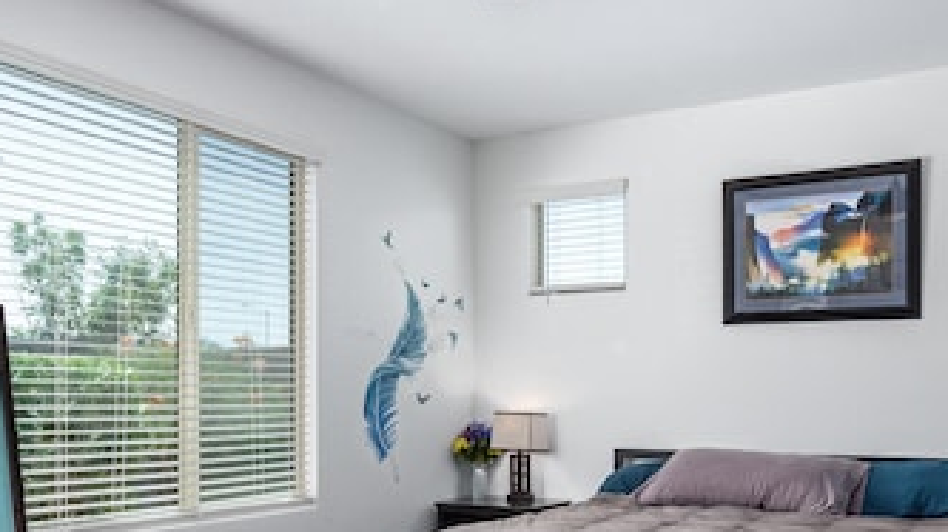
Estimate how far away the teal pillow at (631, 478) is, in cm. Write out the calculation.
Endpoints: (597, 494), (665, 456)
True size ≈ 38.1 cm
Size in the image = sqrt((665 - 597)^2 + (494 - 456)^2) = 78 px
Focal length ≈ 940 px
Distance = focal length * true size / size in the image = 940 * 38.1 / 78 = 459.2 cm
